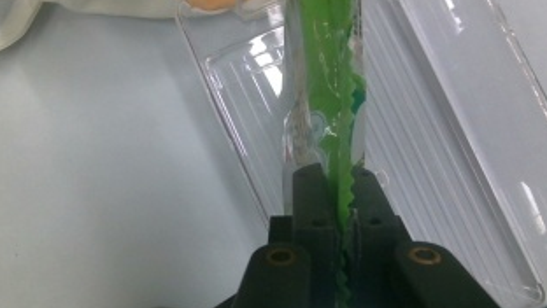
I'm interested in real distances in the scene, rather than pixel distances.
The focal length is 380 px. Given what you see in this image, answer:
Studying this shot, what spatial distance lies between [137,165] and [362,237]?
21.5 cm

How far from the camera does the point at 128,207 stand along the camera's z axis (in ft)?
0.84

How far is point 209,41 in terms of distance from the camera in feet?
0.89

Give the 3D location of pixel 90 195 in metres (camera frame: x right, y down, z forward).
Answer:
(-0.121, 0.028, 0.258)

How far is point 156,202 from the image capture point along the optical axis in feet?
0.84

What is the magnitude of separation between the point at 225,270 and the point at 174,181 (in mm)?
68

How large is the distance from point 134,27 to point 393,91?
18.6cm

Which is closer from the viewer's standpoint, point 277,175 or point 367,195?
point 367,195

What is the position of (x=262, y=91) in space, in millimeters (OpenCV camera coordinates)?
(-7, -42, 265)

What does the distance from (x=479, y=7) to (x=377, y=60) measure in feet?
0.30

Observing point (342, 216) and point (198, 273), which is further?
point (198, 273)

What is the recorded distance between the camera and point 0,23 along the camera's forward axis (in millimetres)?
274

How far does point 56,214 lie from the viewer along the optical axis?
0.26 m

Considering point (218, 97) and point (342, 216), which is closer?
point (342, 216)

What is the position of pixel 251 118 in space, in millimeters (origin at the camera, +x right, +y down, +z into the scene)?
(-14, -24, 263)

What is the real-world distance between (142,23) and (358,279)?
0.25 m

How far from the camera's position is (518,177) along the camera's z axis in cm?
26.1

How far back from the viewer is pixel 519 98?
0.27 meters

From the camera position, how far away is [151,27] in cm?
27.4

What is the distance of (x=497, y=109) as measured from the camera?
0.27 meters

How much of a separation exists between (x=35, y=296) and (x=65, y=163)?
0.09 m
